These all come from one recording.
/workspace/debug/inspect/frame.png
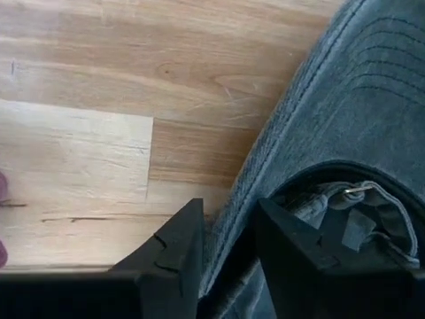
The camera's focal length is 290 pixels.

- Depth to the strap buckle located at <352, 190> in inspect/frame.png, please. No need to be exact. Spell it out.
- Twelve centimetres
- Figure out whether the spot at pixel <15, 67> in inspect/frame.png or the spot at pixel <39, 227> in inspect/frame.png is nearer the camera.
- The spot at pixel <15, 67> in inspect/frame.png
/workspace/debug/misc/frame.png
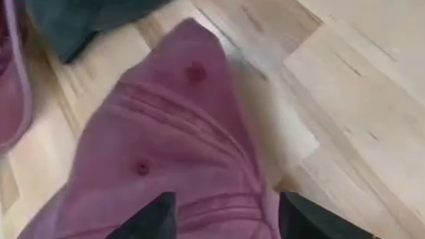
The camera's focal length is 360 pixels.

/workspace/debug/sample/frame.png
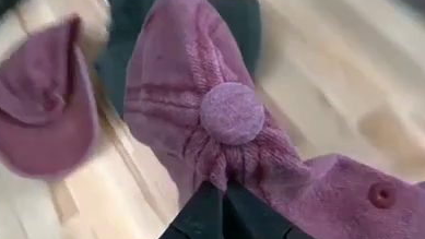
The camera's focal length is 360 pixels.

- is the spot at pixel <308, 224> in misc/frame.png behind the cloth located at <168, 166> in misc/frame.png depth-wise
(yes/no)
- No
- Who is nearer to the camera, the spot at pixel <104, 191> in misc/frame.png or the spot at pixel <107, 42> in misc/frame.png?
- The spot at pixel <104, 191> in misc/frame.png
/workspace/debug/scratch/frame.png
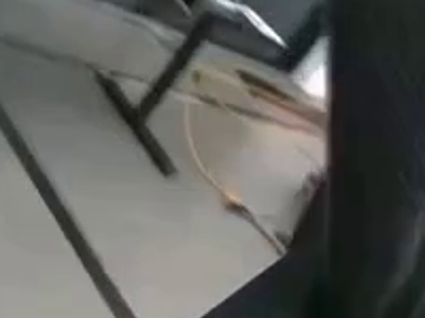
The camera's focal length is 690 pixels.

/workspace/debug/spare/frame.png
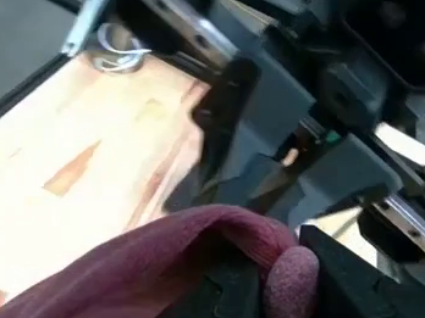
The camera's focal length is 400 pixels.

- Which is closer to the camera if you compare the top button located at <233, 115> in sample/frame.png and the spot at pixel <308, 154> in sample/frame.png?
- The top button located at <233, 115> in sample/frame.png
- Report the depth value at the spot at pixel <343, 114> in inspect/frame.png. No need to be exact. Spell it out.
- Eleven centimetres
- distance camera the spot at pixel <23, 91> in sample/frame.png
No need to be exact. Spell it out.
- Forty-eight centimetres
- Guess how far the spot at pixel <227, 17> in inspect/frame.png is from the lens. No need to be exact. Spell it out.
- Eleven centimetres
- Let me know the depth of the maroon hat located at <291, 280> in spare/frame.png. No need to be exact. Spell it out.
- Eight centimetres
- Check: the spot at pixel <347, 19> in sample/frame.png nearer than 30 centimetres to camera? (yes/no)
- No
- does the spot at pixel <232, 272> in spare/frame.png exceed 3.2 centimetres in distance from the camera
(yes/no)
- Yes
